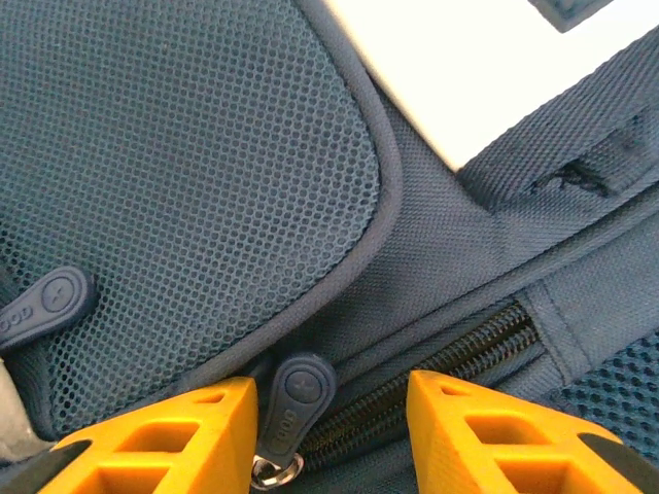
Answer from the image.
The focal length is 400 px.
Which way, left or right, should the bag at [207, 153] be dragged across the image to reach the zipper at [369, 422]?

right

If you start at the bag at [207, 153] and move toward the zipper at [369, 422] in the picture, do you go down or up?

down

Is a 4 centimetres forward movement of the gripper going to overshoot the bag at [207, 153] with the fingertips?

yes

